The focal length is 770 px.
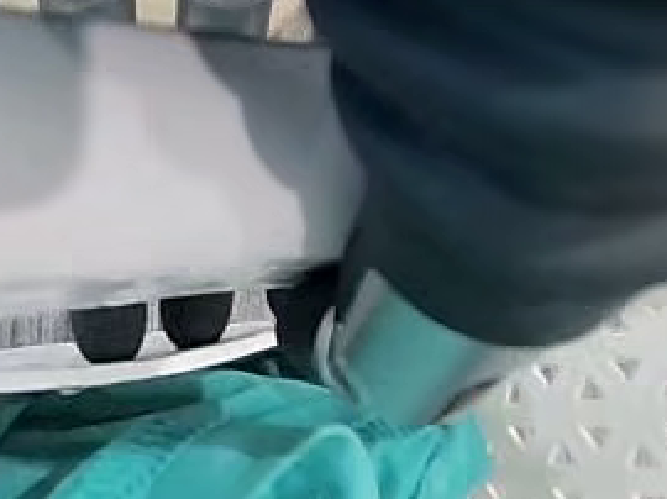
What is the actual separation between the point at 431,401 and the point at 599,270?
0.037 m

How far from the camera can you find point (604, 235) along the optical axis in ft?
0.218

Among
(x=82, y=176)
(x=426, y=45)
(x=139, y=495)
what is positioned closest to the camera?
(x=426, y=45)

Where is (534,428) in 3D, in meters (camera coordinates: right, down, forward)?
(0.048, 0.045, 0.210)

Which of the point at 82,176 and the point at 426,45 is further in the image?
the point at 82,176

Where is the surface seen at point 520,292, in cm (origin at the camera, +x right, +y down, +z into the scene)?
(1.6, 0.4, 7.5)

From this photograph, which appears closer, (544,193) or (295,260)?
(544,193)

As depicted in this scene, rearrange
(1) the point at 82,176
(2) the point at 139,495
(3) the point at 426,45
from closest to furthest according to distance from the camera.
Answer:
(3) the point at 426,45, (1) the point at 82,176, (2) the point at 139,495

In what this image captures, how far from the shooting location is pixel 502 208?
66mm

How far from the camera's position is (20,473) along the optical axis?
107 millimetres

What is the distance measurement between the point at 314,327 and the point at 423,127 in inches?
1.93

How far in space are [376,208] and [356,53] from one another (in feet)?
0.086

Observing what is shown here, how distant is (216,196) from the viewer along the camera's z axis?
0.086m

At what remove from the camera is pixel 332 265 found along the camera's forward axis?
9.9 centimetres

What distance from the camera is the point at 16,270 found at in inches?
2.91

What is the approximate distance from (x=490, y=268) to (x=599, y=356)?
0.132 metres

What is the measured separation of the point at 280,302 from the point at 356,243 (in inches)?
0.87

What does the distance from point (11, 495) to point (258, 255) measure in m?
0.053

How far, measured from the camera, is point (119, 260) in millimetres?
81

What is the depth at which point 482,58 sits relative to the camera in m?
0.054

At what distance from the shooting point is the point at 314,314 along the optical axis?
10.5 cm

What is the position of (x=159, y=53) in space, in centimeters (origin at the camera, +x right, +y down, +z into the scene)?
(-1.9, -2.2, 8.3)
